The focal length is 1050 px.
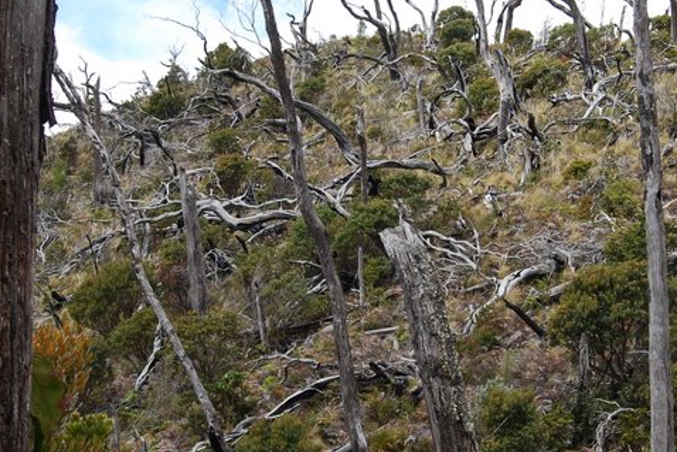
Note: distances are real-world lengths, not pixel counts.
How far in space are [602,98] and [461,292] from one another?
333 inches

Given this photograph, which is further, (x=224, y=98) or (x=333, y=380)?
(x=224, y=98)

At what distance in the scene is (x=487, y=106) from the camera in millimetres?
27232

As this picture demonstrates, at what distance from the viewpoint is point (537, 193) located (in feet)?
69.3

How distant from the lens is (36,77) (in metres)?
3.22

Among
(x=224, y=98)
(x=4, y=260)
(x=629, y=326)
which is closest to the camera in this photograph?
(x=4, y=260)

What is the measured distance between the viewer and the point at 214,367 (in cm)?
1702

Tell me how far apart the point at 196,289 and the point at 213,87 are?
1385cm

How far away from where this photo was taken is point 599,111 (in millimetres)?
24337

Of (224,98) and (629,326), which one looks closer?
(629,326)

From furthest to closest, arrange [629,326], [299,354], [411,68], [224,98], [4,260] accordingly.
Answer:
[411,68], [224,98], [299,354], [629,326], [4,260]

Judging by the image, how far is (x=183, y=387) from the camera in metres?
17.0

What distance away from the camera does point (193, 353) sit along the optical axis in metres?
17.0

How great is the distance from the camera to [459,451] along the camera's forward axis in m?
7.16

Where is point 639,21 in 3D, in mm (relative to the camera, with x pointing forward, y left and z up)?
(10531, -3101, 2101)

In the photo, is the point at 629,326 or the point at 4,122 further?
the point at 629,326

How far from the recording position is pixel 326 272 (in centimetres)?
1325

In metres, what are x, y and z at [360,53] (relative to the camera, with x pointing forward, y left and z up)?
(38.19, -0.82, 6.31)

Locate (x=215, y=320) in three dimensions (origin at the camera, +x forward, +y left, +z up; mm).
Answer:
(17171, 1934, -1509)

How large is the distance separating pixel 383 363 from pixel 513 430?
3520mm

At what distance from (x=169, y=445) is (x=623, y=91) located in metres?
14.9

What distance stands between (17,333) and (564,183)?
19.1 metres

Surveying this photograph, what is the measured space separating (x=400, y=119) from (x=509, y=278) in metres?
13.5
